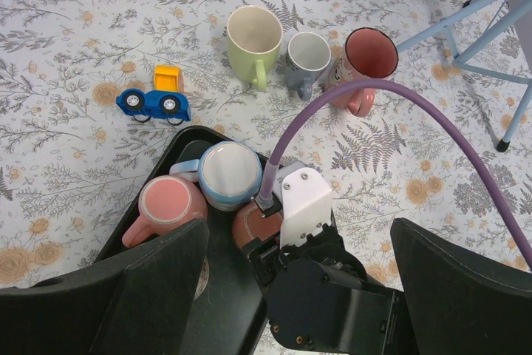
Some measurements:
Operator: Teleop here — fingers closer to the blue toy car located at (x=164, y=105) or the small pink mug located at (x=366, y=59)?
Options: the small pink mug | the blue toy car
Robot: the blue toy car
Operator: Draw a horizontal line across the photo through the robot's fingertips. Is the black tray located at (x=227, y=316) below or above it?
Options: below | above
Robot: below
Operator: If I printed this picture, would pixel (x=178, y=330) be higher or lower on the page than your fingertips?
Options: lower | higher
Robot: lower
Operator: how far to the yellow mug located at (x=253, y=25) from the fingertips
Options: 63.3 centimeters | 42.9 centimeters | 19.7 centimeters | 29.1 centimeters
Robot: 42.9 centimeters
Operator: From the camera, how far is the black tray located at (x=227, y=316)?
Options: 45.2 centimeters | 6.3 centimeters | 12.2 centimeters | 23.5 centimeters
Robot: 45.2 centimeters
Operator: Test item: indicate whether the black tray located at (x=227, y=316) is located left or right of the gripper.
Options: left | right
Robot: left
